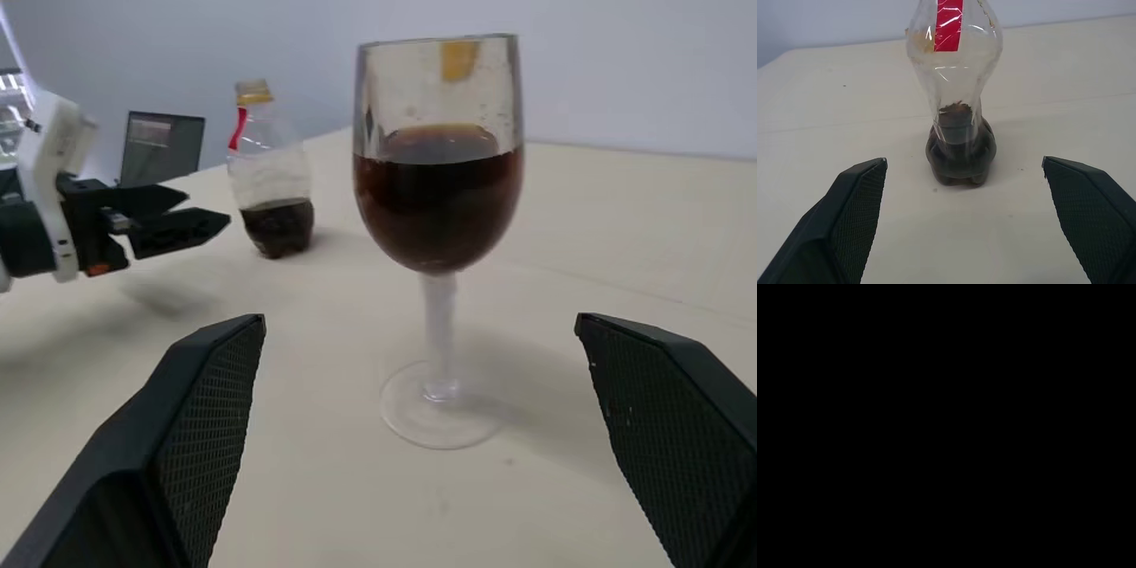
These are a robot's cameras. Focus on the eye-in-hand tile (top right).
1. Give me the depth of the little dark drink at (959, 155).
Approximately 16.1 cm
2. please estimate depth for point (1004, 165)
Approximately 19.5 cm
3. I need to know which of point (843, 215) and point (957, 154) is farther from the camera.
Point (957, 154)
